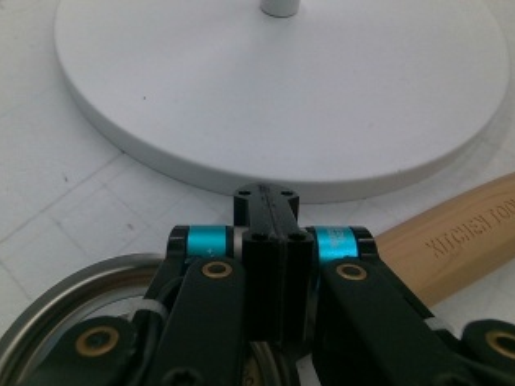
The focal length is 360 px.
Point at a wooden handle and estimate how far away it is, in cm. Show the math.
Position in the image: (447, 247)
Edges: (471, 192), (506, 262)
Size in pixels = √((506 - 471)² + (262 - 192)²) = 78 px
True size ≈ 2.3 cm
Depth = focal length × true size / size in pixels = 360 × 2.3 / 78 = 10.6 cm
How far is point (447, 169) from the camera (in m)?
0.134
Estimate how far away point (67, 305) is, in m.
0.088
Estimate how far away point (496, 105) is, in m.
0.138
